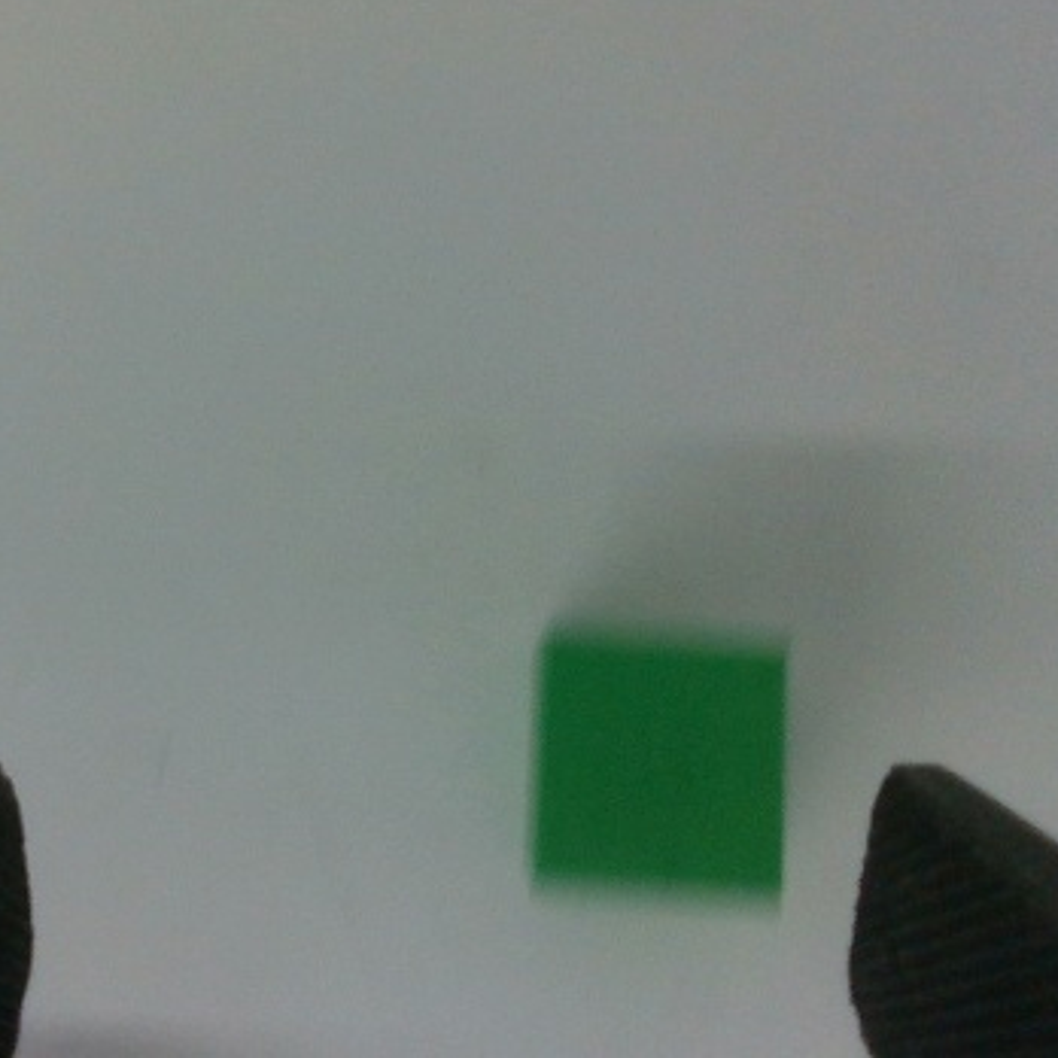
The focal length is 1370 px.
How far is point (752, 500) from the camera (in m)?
0.335
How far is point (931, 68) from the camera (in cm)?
35.0
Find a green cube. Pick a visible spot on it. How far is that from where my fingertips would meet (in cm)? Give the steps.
Where the fingertips would meet: at (439, 874), depth ≈ 11.9 cm
Green cube: at (661, 761), depth ≈ 27.6 cm
Forward = object depth - fingertip depth = 27.6 - 11.9 = 15.7 cm
Right of the fingertips ≈ 5.3 cm
Down from the fingertips ≈ 1.9 cm
Distance = sqrt(forward^2 + right^2 + down^2) = sqrt(15.7^2 + 5.3^2 + 1.9^2) = 16.7 cm
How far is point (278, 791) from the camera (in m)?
0.331
